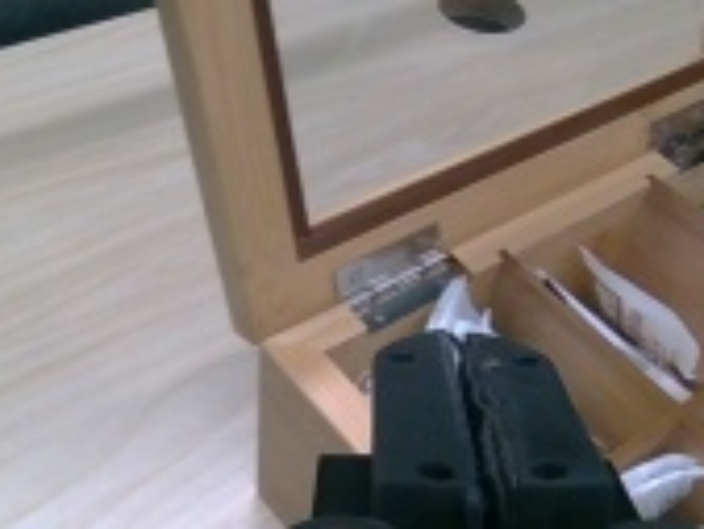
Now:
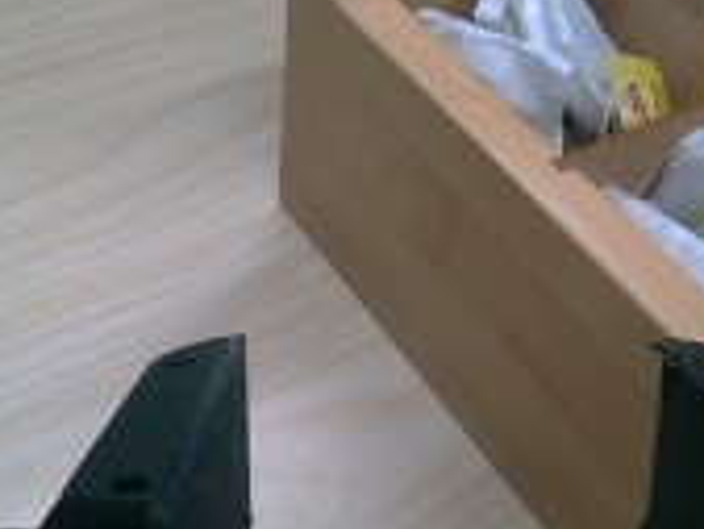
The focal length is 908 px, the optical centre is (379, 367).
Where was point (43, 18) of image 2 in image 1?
[39, 315]
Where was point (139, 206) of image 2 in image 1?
[136, 507]
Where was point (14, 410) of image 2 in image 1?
out of view
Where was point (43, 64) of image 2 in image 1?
[42, 365]
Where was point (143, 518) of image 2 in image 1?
on the gripper
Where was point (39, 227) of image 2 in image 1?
out of view
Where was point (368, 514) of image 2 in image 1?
out of view
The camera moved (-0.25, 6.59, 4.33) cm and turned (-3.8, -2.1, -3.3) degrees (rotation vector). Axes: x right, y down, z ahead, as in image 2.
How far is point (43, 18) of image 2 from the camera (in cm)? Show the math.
Same point in image 1: (39, 315)
Lens distortion: small
Without the rotation = (39, 315) rotated by (3.8, 2.1, 3.3) degrees = (80, 237)
Shift in y = 237 - 18 = 219 px
Pixels from centre = 237 - 367 = -130 px
Depth = (focal length × move down - pixels from centre × move ahead) / shift = (908 × 6.59 - (-130) × 4.33) / 219 = (5983.72 - (-562.9)) / 219 = 6546.62 / 219 = 29.9 cm
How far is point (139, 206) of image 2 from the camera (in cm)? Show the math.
Same point in image 1: (136, 507)
Lens distortion: small
Without the rotation = (136, 507) rotated by (3.8, 2.1, 3.3) degrees = (167, 432)
Shift in y = 432 - 206 = 226 px
Pixels from centre = 432 - 367 = 65 px
Depth = (focal length × move down - pixels from centre × move ahead) / shift = (908 × 6.59 - 65 × 4.33) / 226 = (5983.72 - 281.45) / 226 = 5702.27 / 226 = 25.2 cm
